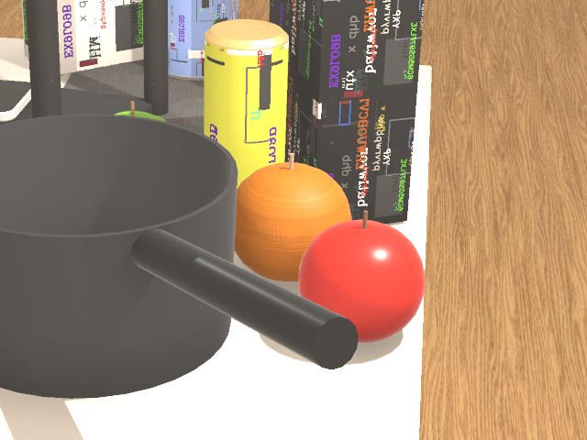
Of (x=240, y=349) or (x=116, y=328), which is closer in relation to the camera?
(x=116, y=328)

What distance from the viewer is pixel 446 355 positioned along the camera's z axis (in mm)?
2468

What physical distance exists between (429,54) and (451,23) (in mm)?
358

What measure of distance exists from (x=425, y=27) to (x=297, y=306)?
3.896m

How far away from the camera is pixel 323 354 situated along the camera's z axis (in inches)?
20.56

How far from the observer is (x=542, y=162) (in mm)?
3336

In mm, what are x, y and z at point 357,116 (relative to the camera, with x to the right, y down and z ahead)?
(41, -66, 847)

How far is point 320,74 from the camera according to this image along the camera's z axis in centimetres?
82.5

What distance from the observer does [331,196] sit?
30.99 inches

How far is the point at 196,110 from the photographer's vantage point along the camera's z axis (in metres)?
1.073

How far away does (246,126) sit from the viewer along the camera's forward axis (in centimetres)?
82.7

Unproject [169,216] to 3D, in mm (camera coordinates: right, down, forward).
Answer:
(-76, -2, 811)

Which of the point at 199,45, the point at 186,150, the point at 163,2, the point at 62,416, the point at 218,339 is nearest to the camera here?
the point at 62,416

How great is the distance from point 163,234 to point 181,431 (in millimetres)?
101

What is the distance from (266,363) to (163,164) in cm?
14.8

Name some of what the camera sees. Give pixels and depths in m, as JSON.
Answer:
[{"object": "can", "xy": [247, 92], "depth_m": 0.817}]

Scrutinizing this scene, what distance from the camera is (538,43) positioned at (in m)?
4.240
